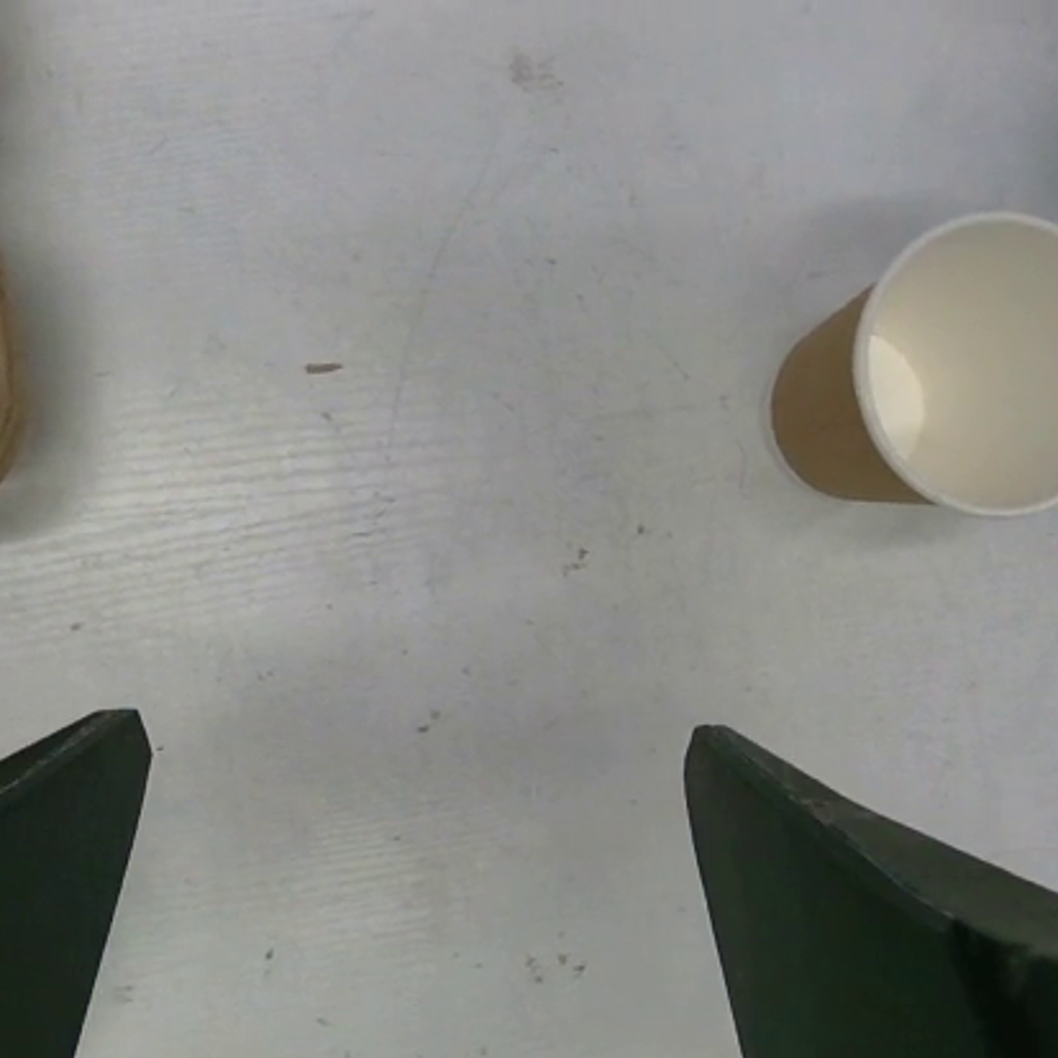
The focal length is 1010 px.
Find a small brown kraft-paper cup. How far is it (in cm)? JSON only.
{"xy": [818, 421], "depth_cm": 32.0}
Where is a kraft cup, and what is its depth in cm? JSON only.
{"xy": [972, 385], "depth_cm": 35.0}
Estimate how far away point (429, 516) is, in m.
0.359
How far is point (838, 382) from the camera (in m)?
0.298
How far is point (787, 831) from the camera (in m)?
0.104
